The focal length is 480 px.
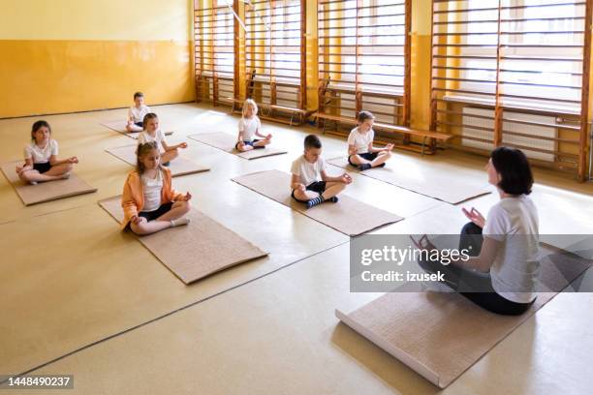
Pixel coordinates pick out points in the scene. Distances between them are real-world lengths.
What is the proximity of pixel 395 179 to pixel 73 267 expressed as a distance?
293 centimetres

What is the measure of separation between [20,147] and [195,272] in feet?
15.1

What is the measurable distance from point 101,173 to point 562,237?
13.5 feet

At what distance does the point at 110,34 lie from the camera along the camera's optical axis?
9109mm

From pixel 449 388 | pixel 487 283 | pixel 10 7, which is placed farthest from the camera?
pixel 10 7

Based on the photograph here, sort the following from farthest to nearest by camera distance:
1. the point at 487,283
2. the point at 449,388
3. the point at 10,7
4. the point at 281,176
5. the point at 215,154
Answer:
1. the point at 10,7
2. the point at 215,154
3. the point at 281,176
4. the point at 487,283
5. the point at 449,388

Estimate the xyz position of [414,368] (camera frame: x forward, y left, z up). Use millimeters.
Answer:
(1905, -468, -680)

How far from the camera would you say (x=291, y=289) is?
2568 millimetres

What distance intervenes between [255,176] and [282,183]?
36 centimetres

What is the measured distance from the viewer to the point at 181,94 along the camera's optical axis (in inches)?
406

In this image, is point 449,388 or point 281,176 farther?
point 281,176

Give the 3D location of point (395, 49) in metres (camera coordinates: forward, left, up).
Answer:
(6.31, -1.31, 1.95)

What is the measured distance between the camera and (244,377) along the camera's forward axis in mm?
1892

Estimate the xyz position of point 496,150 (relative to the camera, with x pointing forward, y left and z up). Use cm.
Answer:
(206, -86, 20)

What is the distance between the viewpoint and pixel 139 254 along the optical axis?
3010 mm

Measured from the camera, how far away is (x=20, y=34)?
8.21 meters

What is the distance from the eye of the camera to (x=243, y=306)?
241cm

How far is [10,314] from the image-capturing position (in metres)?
2.36

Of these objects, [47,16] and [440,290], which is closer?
[440,290]

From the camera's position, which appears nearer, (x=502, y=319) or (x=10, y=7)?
(x=502, y=319)

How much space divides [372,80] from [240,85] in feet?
10.8

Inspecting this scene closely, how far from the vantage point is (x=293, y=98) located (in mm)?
8125

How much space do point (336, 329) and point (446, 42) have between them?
451cm
